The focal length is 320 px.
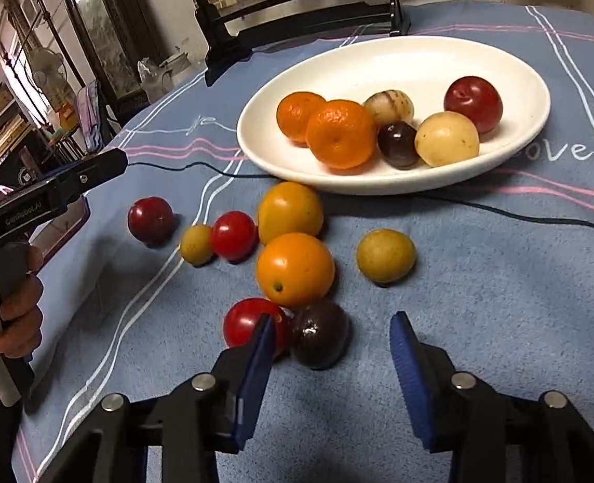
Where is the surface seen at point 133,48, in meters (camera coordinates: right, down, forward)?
(-0.841, -0.935, 1.216)

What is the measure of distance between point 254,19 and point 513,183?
136.6cm

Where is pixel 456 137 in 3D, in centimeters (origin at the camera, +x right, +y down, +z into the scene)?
(8.4, -5.6, 14.8)

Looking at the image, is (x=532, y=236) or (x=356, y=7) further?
(x=356, y=7)

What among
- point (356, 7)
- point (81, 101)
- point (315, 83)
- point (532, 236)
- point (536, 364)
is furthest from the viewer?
point (81, 101)

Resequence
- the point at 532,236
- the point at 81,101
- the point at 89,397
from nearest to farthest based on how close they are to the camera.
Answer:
the point at 532,236
the point at 89,397
the point at 81,101

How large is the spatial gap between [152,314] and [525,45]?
1.512 feet

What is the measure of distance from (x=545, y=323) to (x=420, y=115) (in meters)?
0.187

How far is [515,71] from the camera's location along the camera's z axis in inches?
7.79

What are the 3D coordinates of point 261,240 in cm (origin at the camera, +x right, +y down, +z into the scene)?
(-2.1, 0.0, 18.6)

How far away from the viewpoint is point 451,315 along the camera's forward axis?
0.425 ft

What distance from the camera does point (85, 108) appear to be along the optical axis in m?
1.571

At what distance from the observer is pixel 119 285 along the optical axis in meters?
0.232

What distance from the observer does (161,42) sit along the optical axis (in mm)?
1375

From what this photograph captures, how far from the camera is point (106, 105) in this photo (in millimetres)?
1663

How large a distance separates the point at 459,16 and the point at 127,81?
1709mm

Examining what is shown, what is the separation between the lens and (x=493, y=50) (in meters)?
0.221

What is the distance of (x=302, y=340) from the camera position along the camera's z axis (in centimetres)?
12.9

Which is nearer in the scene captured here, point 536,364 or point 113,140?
point 536,364

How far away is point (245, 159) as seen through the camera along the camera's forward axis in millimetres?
275

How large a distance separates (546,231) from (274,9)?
133.3 centimetres

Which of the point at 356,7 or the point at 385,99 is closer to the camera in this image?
the point at 385,99

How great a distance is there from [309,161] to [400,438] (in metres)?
0.189
